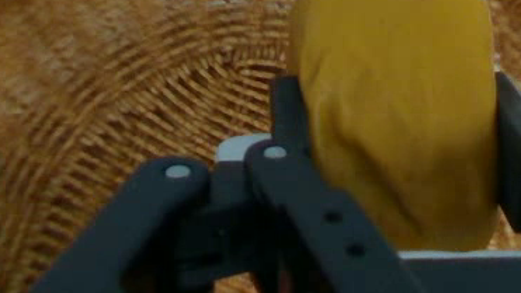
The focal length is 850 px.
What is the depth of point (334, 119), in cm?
16.7
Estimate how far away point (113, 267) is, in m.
0.115
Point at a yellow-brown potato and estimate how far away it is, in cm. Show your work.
Pixel: (391, 31)
Endpoints: (304, 93), (495, 88)
Apparent size = √((495 − 304)² + (93 − 88)²) = 191 px
True size ≈ 3.9 cm
Depth = focal length × true size / apparent size = 850 × 3.9 / 191 = 17.4 cm
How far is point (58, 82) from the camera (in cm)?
31.6
